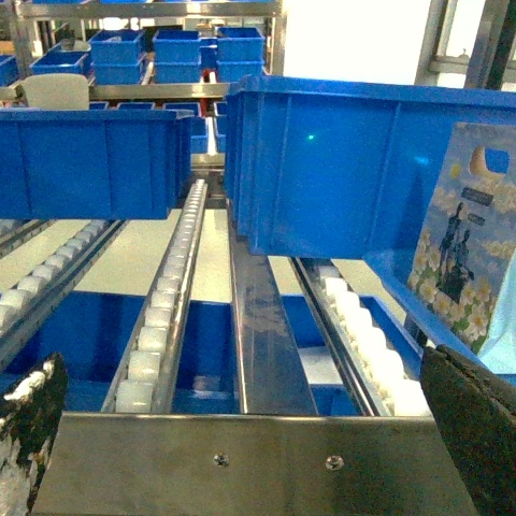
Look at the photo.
By how much should the gripper move forward to bring its tips level with the conveyor @ [263, 456]?
Approximately 6.4 cm.
How far forward of the tool tip is the flower gift bag, along the tool axis?
Approximately 17.4 cm.
Before approaching the conveyor @ [263, 456], how far must I move horizontally and vertically to be lined up?
1.8 cm right, then 12.2 cm down.
Relative to the gripper, is the flower gift bag on the left?
No.
